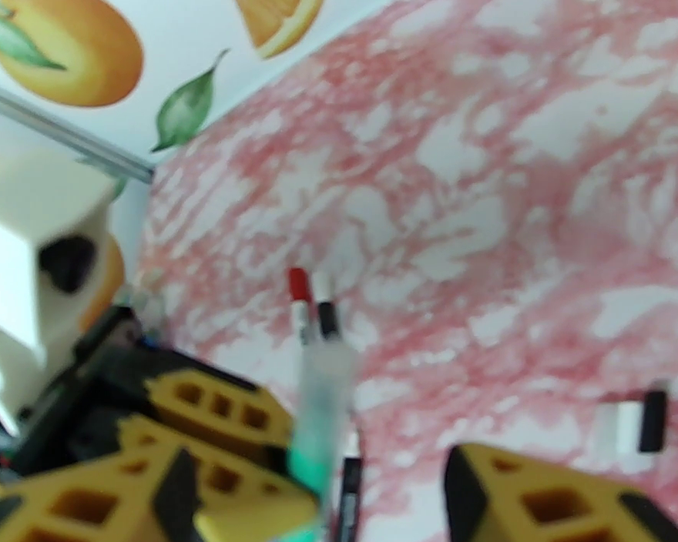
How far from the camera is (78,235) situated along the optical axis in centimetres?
12.3

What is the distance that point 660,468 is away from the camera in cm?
23.7

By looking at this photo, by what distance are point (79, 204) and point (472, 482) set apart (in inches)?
4.36

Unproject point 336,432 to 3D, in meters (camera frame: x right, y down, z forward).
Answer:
(0.000, 0.044, 0.135)

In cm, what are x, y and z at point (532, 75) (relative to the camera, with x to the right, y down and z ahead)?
(16.2, -15.8, 38.2)

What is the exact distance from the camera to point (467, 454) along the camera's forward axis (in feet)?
0.283

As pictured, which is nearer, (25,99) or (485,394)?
(485,394)

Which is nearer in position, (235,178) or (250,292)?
(250,292)

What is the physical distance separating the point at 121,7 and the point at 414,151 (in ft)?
1.473

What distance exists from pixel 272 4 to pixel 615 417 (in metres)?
0.589

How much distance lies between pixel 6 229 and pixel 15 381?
2.68 inches

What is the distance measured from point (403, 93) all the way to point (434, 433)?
1.052 feet

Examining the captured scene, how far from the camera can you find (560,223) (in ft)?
1.100

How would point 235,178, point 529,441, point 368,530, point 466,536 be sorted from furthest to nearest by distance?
point 235,178 > point 368,530 > point 529,441 > point 466,536

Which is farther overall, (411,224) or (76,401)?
(411,224)

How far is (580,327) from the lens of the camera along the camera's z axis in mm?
304

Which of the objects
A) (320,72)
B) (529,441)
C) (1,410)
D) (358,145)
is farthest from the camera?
(320,72)

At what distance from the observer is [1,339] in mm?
132

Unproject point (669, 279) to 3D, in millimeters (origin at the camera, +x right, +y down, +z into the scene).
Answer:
(205, 10, 268)

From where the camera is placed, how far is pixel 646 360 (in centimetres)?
26.7

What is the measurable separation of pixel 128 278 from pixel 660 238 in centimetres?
83.3

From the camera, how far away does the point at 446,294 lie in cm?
38.8

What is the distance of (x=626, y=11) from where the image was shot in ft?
1.069
